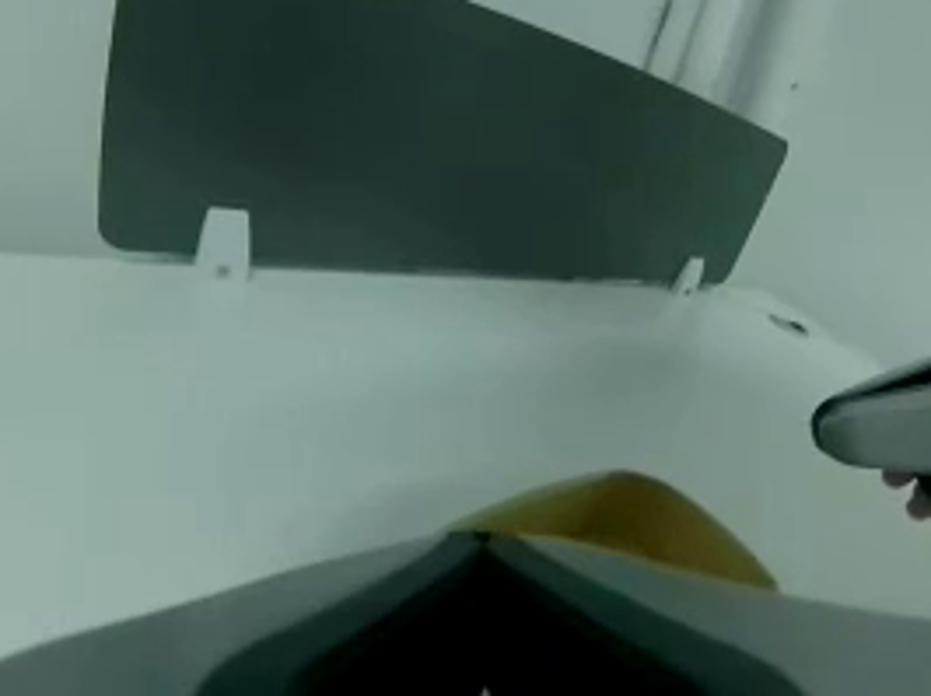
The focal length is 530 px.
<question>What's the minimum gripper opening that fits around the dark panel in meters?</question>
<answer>0.240</answer>
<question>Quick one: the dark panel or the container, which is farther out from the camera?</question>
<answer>dark panel</answer>
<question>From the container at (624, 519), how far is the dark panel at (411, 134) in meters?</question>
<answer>0.321</answer>
